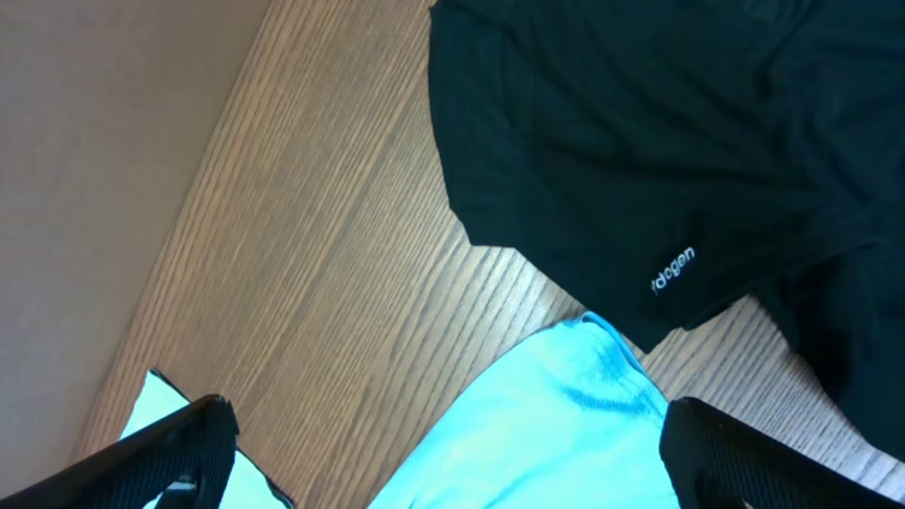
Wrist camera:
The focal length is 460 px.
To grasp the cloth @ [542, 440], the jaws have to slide right.
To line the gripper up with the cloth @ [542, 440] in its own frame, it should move 6.5 cm to the right and 18.3 cm down.
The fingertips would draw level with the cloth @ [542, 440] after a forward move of 16.7 cm.
